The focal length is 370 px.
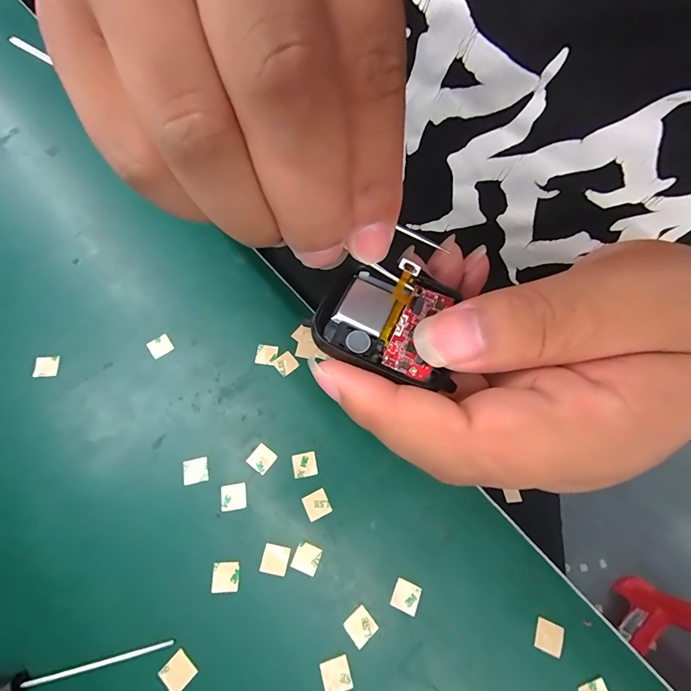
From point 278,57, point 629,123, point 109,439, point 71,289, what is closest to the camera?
point 278,57

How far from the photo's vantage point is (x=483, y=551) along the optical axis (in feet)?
0.755

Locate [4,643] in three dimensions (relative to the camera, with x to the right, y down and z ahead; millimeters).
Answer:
(-184, 161, 199)

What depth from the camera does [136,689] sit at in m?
0.196

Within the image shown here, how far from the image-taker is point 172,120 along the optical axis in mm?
73

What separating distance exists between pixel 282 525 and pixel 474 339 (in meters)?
0.192

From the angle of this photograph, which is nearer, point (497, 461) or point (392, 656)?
point (497, 461)

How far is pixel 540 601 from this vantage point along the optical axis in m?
0.222

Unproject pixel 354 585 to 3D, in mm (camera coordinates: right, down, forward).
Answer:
(6, 144, 221)

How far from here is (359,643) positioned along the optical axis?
20.9 cm

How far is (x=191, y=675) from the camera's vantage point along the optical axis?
20.0 centimetres

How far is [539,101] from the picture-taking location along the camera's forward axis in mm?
141

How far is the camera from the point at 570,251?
174 mm

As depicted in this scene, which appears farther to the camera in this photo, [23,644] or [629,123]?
[23,644]

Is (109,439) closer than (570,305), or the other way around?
(570,305)

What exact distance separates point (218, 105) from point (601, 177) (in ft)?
0.491

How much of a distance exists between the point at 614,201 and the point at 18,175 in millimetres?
455

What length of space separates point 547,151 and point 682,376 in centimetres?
10.5

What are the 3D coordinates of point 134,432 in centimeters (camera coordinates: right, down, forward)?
(-14.4, 5.9, 25.1)

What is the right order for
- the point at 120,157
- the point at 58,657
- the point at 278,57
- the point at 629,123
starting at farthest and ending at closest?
the point at 58,657, the point at 629,123, the point at 120,157, the point at 278,57

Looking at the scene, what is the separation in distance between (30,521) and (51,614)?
0.058 metres

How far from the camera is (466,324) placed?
9.8 cm

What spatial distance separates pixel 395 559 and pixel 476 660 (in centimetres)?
6.6
